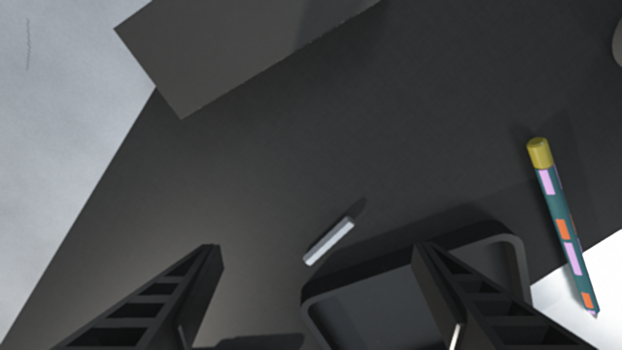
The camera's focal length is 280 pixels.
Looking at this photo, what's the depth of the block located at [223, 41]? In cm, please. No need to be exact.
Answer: 9 cm
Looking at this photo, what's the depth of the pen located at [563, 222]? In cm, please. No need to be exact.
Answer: 14 cm
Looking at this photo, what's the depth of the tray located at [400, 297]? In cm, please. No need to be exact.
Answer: 17 cm
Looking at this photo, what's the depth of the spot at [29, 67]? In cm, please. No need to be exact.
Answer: 11 cm
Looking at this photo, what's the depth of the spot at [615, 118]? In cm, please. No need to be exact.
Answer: 13 cm
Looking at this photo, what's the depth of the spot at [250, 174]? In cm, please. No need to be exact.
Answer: 14 cm
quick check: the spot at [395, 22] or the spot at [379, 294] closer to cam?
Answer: the spot at [395, 22]
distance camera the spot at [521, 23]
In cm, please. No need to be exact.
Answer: 11 cm
